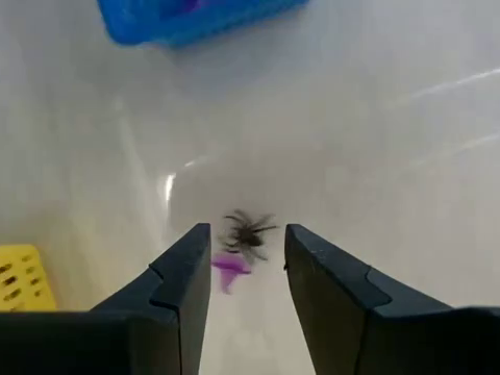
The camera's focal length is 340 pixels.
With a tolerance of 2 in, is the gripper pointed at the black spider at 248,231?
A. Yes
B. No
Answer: A
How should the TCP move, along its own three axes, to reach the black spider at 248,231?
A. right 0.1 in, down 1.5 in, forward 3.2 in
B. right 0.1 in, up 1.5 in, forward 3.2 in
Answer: A
